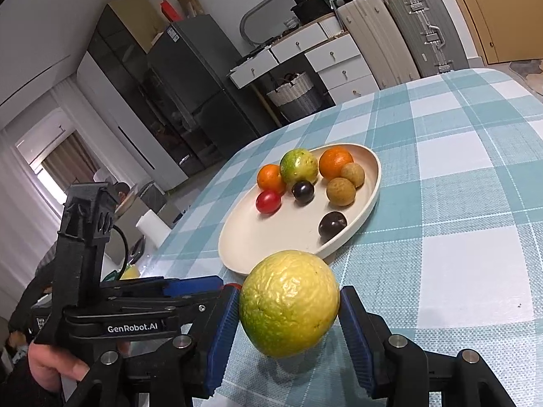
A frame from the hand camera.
1. Estimate the small brown-yellow fruit at (x=339, y=190)'s real width, not how big it looks in the image. (Unit: meters) Format: JSON
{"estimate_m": 0.029}
2. How much distance separates the camera from the red tomato at (x=268, y=201)? (Unit: meters) Format: JSON
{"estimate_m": 0.317}
